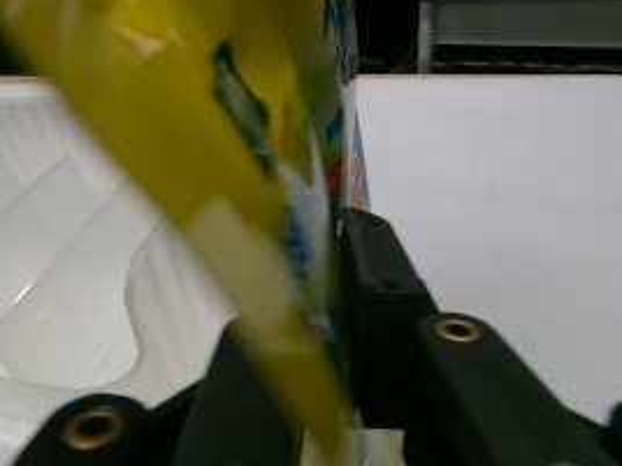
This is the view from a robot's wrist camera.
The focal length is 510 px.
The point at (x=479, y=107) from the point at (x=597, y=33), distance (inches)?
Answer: 53.8 inches or so.
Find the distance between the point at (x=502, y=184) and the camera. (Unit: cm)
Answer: The depth is 31.7 centimetres.
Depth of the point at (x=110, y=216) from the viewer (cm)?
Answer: 31.8 centimetres or so.
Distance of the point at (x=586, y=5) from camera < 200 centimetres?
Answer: yes
